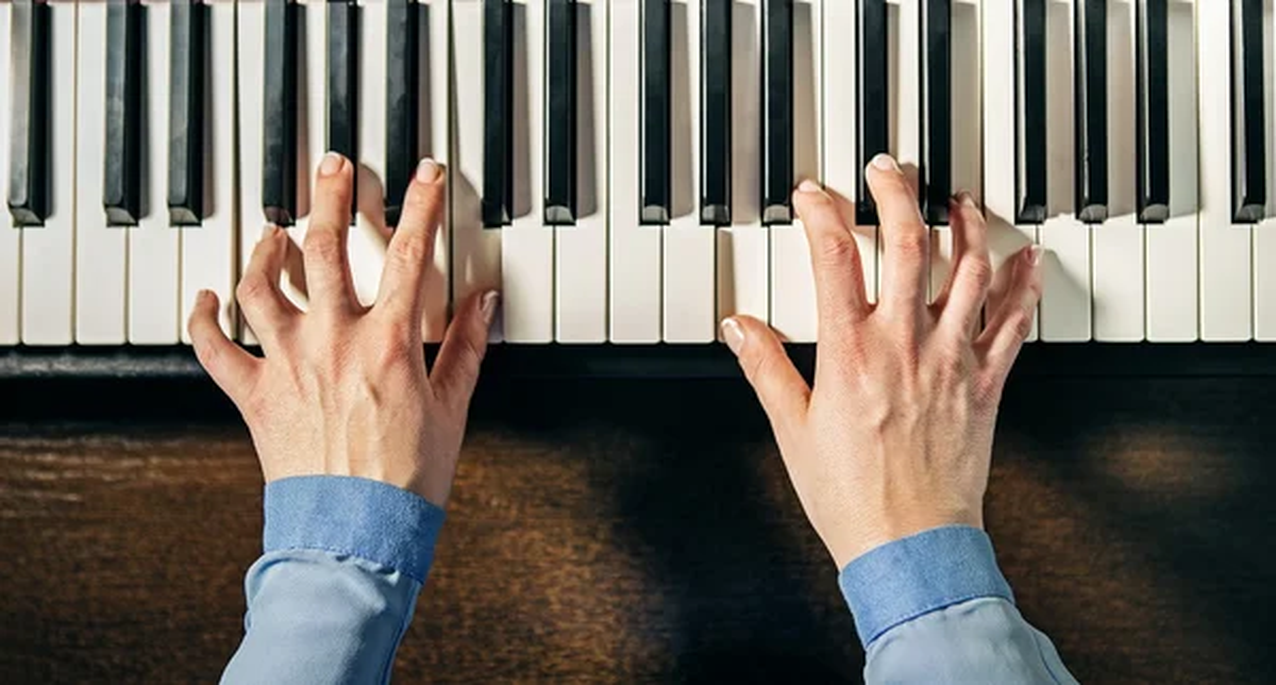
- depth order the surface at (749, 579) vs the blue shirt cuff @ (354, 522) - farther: The surface at (749, 579).
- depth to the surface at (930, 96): 60 centimeters.
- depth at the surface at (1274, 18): 61 centimeters.
